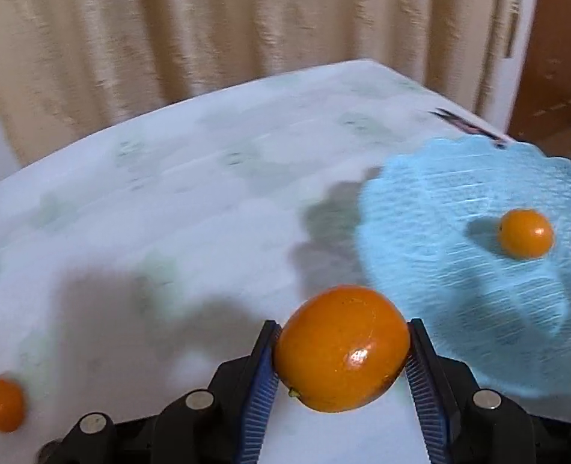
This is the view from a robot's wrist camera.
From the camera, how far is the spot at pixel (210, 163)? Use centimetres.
36.0
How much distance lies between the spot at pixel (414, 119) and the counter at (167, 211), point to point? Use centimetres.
28.3
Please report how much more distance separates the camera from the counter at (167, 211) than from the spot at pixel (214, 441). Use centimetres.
24.9
